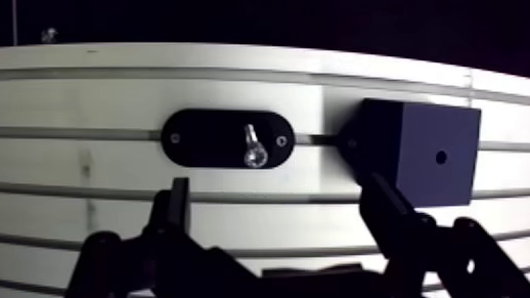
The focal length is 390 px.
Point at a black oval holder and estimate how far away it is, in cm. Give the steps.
Location: (203, 132)
Edge pixels: (161, 137), (295, 140)
Apparent size = √((295 − 161)² + (140 − 137)²) = 134 px
True size ≈ 10.5 cm
Distance = focal length × true size ÷ apparent size = 390 × 10.5 ÷ 134 = 30.6 cm
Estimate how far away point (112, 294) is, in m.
0.100
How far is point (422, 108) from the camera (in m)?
0.241
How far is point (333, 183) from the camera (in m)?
0.321
